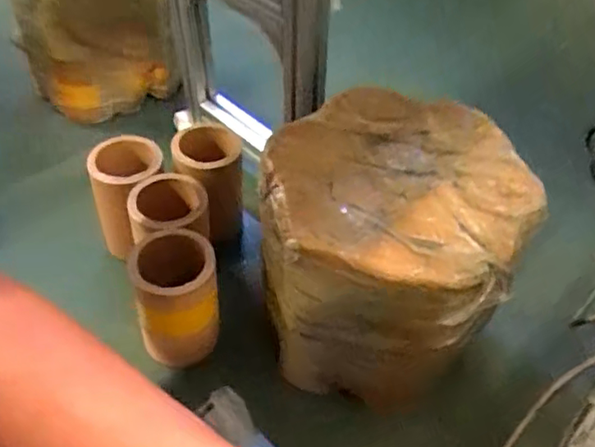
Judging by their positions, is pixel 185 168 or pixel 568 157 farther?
pixel 568 157

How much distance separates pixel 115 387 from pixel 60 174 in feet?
2.90

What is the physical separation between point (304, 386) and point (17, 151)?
781mm

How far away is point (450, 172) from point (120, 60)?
0.63 metres

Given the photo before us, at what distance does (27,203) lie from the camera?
1.15 m

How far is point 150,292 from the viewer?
2.063 feet

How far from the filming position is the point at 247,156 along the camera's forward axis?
907 mm

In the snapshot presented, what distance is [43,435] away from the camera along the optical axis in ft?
0.97

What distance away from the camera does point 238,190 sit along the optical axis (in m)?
0.81

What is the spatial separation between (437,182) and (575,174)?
1.775 feet

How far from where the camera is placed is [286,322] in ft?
2.10

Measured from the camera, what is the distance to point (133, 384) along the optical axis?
0.31 meters

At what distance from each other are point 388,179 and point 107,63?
1.978ft

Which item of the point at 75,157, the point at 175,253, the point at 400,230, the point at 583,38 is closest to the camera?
the point at 400,230

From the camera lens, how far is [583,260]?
1.03 m

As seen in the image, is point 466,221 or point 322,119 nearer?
point 466,221

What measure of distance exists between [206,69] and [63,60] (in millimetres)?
247

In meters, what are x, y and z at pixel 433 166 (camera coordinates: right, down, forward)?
(0.140, -0.059, 0.605)

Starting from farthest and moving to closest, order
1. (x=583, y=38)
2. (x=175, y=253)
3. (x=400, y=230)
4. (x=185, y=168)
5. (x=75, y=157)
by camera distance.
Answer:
1. (x=75, y=157)
2. (x=583, y=38)
3. (x=185, y=168)
4. (x=175, y=253)
5. (x=400, y=230)

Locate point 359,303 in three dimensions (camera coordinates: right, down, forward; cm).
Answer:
(6.0, 7.8, 57.6)

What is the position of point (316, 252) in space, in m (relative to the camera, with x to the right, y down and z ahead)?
(0.017, 0.026, 0.532)

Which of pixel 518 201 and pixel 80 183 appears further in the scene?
pixel 80 183

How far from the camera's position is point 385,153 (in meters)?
0.62
